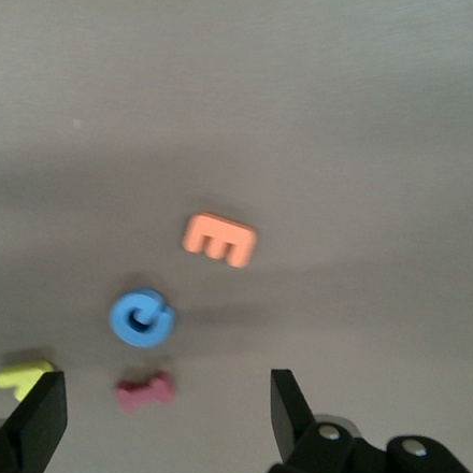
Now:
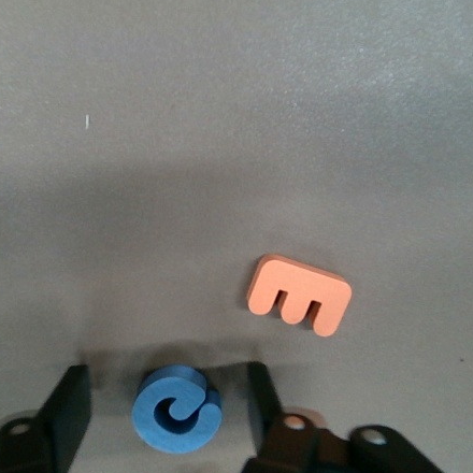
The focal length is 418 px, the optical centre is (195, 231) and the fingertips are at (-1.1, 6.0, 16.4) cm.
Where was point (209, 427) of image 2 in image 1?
[164, 329]
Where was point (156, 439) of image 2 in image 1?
[128, 336]
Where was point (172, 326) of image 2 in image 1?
[136, 260]
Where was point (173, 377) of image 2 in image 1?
[138, 295]
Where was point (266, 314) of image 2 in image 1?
[197, 252]
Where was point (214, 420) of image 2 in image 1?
[168, 325]
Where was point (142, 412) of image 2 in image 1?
[117, 318]
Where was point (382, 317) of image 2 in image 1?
[279, 255]
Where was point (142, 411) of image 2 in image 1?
[117, 317]
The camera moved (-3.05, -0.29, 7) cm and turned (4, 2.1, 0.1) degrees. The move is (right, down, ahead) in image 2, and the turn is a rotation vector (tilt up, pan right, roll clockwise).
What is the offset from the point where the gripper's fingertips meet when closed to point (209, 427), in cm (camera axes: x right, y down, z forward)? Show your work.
Same point in image 1: (164, 329)
Lens distortion: small
Corrected for the turn = (164, 329) rotated by (-4, -2.1, -0.1) degrees = (148, 361)
Parallax in y = 361 - 427 = -66 px
Pixels from centre = 361 - 231 = 130 px
Depth = (focal length × move down - pixels from centre × move ahead) / parallax = (418 × (-0.29) - 130 × 7) / (-66) = (-121.22 - 910) / (-66) = -1031.22 / (-66) = 15.6 cm
Right of the camera = (x - centre x) × depth / focal length = (209 - 195) × 15.6 / 418 = 0.5 cm
Down from the camera = (y - centre y) × depth / focal length = (427 - 231) × 15.6 / 418 = 7.3 cm
Offset = (right, down, depth) - fingertips = (0.5, 7.3, 15.6) - (-1.1, 6.0, 16.4) = (1.6, 1.3, -0.8) cm
If I closed now, would that point be between the fingertips? maybe
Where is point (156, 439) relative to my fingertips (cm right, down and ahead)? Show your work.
Same point in image 1: (128, 336)
Lens distortion: small
Corrected for the turn = (128, 336) rotated by (-4, -2.1, -0.1) degrees = (111, 369)
Parallax in y = 369 - 439 = -70 px
Pixels from centre = 369 - 231 = 138 px
Depth = (focal length × move down - pixels from centre × move ahead) / parallax = (418 × (-0.29) - 138 × 7) / (-70) = (-121.22 - 966) / (-70) = -1087.22 / (-70) = 15.5 cm
Right of the camera = (x - centre x) × depth / focal length = (156 - 195) × 15.5 / 418 = -1.4 cm
Down from the camera = (y - centre y) × depth / focal length = (439 - 231) × 15.5 / 418 = 7.7 cm
Offset = (right, down, depth) - fingertips = (-1.4, 7.7, 15.5) - (-1.1, 6.0, 16.4) = (-0.3, 1.7, -0.9) cm
If I closed now, would that point be between the fingertips? maybe
